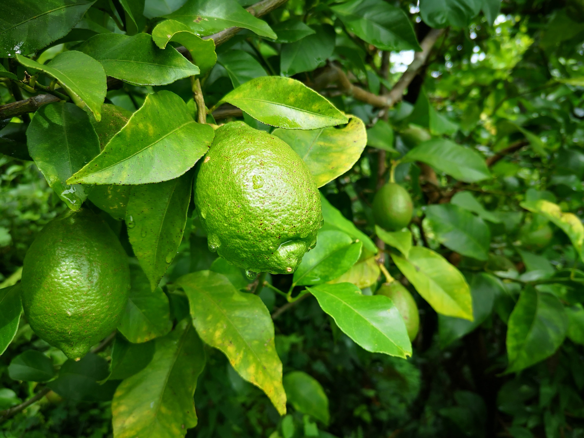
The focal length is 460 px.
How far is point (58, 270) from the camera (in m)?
0.235
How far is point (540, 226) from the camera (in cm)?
56.6
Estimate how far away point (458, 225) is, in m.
0.500
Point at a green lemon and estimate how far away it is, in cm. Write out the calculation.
Pixel: (256, 201)
Opposite edges: (226, 125), (287, 273)
Apparent size = √((287 - 226)² + (273 - 125)²) = 160 px
Actual size ≈ 7.4 cm
Depth = focal length · actual size / apparent size = 460 · 7.4 / 160 = 21.3 cm
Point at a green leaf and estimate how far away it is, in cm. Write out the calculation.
Pixel: (150, 145)
Opposite edges: (68, 182), (208, 125)
Apparent size = √((208 - 68)² + (182 - 125)²) = 151 px
Actual size ≈ 6.8 cm
Depth = focal length · actual size / apparent size = 460 · 6.8 / 151 = 20.7 cm
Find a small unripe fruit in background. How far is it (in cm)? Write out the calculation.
Pixel: (403, 305)
Opposite edges: (389, 282), (417, 334)
Apparent size = √((417 - 389)² + (334 - 282)²) = 59 px
Actual size ≈ 4.8 cm
Depth = focal length · actual size / apparent size = 460 · 4.8 / 59 = 37.4 cm
